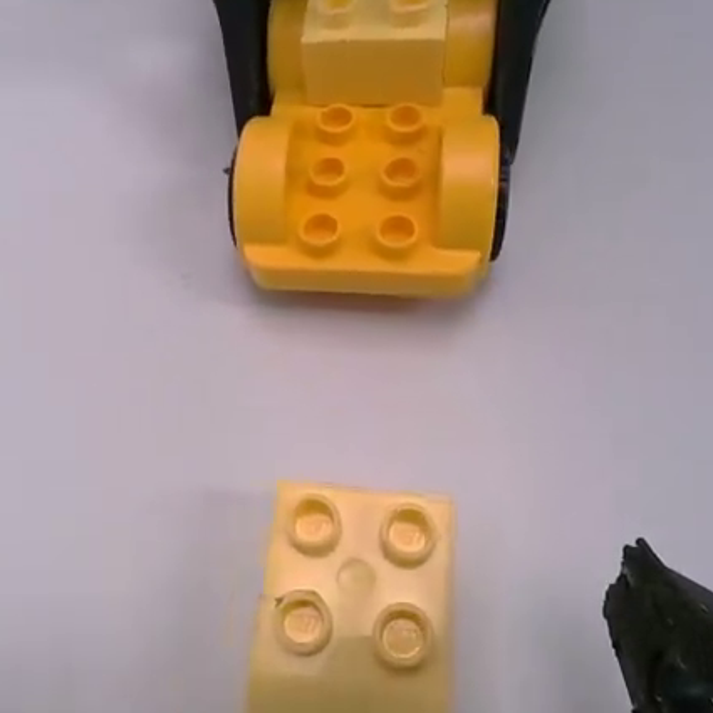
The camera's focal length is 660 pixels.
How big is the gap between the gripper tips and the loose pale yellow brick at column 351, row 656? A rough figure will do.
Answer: Looks like 0.02 m.
